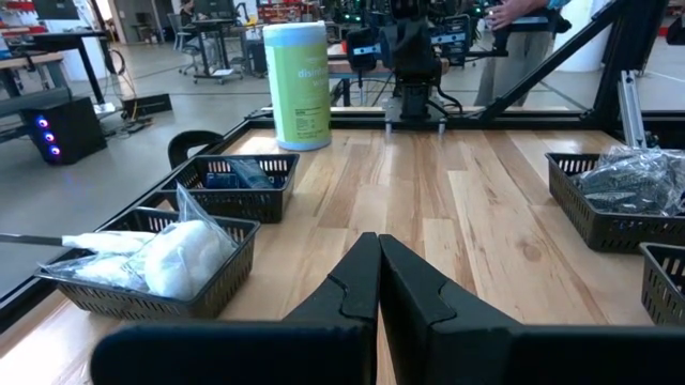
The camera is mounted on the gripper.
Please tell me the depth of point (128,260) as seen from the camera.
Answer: approx. 27 centimeters
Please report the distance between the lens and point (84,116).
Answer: approx. 307 centimeters
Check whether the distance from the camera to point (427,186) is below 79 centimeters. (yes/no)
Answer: yes
